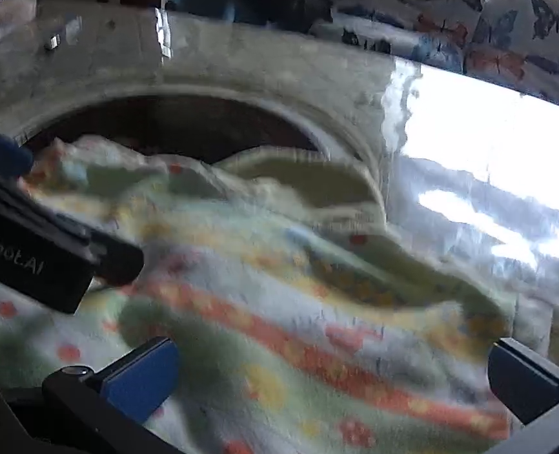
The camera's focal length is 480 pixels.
What is the distance between the camera and the surface at [397, 55]? In metres, please. Answer: 1.569
Say the depth of the surface at [263, 5]. In metres, please. Answer: 1.444
How far does the surface at [106, 444] lie from the point of view of this shot? In metres, please. Answer: 0.067
Need to know if the surface at [73, 296] is further from the camera than the surface at [427, 257]. (yes/no) Answer: No
Which is at less depth: the surface at [116, 35] or the surface at [189, 288]? Answer: surface at [189, 288]
